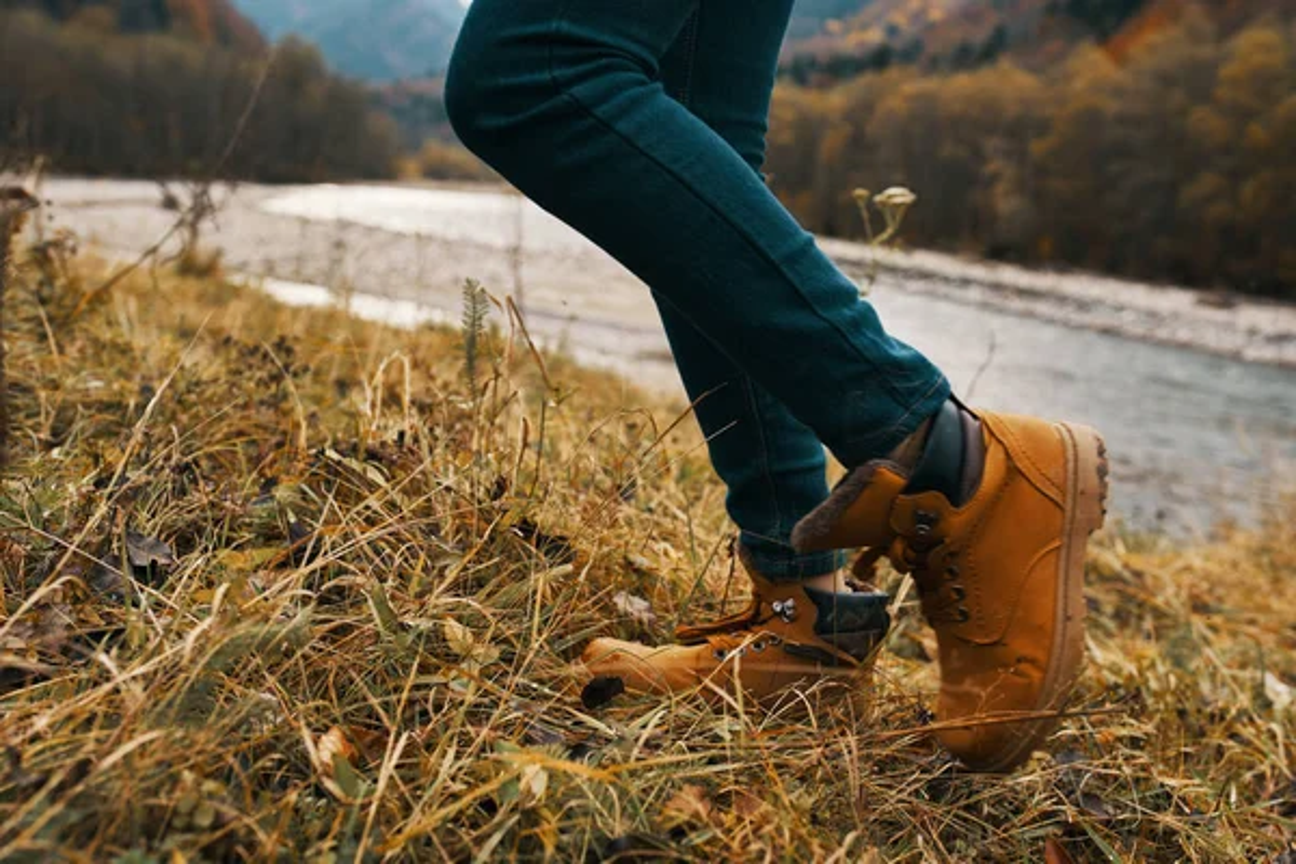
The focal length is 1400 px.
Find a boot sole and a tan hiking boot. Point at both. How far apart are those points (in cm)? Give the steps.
Boot sole: pixel (1070, 588), depth ≈ 101.5 cm
Tan hiking boot: pixel (983, 567), depth ≈ 101.8 cm
Offset across the image ≈ 6.4 cm
Depth offset = 101.8 - 101.5 = 0.3 cm
Total distance = sqrt(offset across the image^2 + depth offset^2) = sqrt(6.4^2 + 0.3^2) = 6.4 cm
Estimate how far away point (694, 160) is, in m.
0.925
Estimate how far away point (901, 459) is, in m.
0.980
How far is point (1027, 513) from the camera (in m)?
1.014
